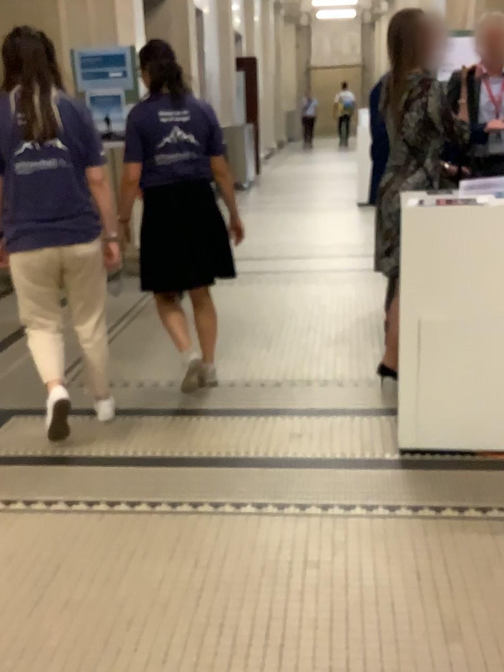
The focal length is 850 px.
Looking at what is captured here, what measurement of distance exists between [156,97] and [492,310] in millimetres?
1871

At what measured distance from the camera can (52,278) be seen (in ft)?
12.1

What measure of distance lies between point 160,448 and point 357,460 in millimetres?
836

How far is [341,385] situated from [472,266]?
1.16m

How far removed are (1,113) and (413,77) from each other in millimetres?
1836

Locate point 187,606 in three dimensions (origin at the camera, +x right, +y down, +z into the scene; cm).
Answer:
(-19, 78, 241)

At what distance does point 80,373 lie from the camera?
157 inches

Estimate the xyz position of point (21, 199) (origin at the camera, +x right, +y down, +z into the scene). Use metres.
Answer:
(-0.94, -0.55, 3.47)

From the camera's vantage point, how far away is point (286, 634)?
7.44ft

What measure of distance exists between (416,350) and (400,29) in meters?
1.54

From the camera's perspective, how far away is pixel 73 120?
3546 millimetres

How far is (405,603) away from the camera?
2.40 meters

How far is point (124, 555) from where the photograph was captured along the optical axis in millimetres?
2735

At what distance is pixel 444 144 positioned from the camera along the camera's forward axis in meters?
4.08

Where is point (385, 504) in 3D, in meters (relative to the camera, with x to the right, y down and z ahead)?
(0.48, 0.60, 3.01)

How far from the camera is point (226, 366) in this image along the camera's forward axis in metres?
4.61

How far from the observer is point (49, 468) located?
3.41 m
